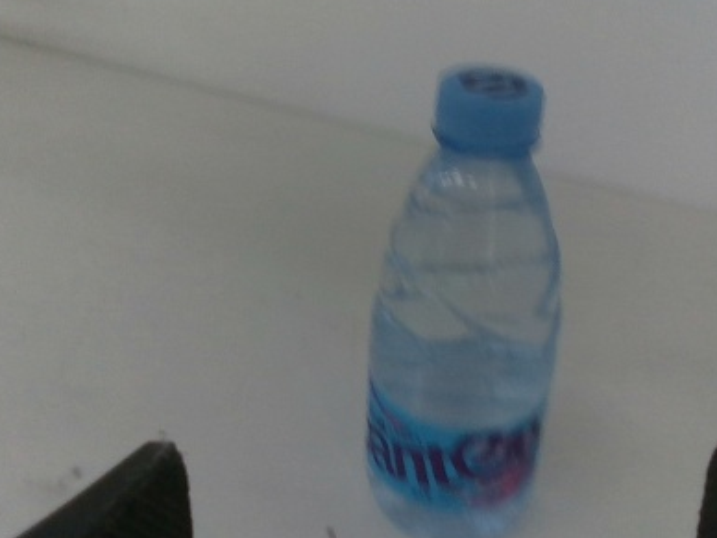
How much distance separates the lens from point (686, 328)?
1.418 ft

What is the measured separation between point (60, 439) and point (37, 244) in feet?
0.515

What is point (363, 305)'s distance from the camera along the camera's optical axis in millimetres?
430

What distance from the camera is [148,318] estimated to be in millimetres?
407

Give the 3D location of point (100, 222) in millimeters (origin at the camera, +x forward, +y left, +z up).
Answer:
(485, 147, 26)

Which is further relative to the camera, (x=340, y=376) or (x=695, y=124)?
(x=695, y=124)

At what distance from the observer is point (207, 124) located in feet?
2.026

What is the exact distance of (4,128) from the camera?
1.919 ft

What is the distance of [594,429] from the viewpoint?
0.360 m

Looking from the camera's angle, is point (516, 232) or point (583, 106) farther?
point (583, 106)

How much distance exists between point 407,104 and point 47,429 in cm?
35.1

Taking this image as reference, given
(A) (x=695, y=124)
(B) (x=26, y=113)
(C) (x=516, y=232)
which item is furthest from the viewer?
(B) (x=26, y=113)

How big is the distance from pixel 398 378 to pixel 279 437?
0.089 meters

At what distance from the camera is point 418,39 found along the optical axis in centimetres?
56.7

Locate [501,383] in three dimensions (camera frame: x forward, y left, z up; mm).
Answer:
(263, -46, -37)

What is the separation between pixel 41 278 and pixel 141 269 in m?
0.049

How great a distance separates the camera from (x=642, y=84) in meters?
0.514

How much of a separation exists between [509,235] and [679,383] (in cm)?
18.9

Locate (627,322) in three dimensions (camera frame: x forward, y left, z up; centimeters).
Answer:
(43.2, -14.1, -2.8)

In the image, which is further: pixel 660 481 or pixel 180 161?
pixel 180 161

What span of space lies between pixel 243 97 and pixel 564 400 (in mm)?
385

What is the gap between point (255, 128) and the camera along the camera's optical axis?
621mm

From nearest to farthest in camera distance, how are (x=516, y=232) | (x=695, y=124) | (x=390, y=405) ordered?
(x=516, y=232) → (x=390, y=405) → (x=695, y=124)
